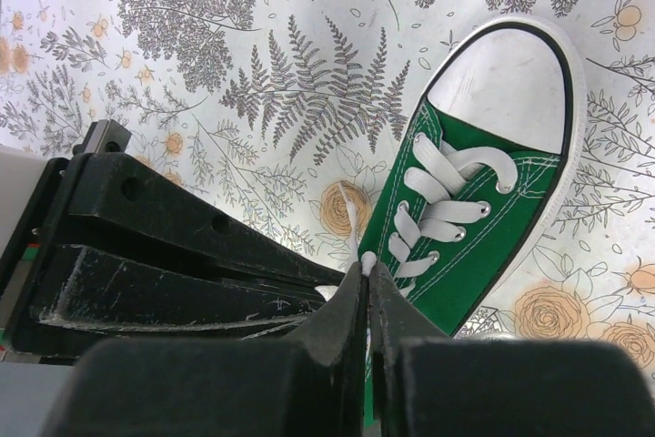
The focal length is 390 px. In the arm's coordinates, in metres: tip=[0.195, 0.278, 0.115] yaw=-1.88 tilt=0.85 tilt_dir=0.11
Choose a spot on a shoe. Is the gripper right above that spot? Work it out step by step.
Shoe: at (484, 168)
Going straight down, the gripper lands at: (413, 249)
Offset right in the picture: about 0.031 m
Offset up in the picture: about 0.039 m
Picture right, in the arm's axes = (cos(yaw), sin(yaw)) = (cos(-1.88), sin(-1.88)) = (-0.304, -0.953)
Picture up, in the arm's axes = (-sin(yaw), cos(yaw)) = (0.953, -0.304)
Move = offset right * picture right + offset up * picture up = 0.031 * (-0.304, -0.953) + 0.039 * (0.953, -0.304) = (0.028, -0.041) m
Goal = tip + move = (0.195, 0.278) + (0.028, -0.041) = (0.223, 0.237) m
Distance to move = sqrt(0.028^2 + (-0.041)^2) = 0.050 m
Lined up (within 0.02 m)? 0.050 >= 0.02, so no
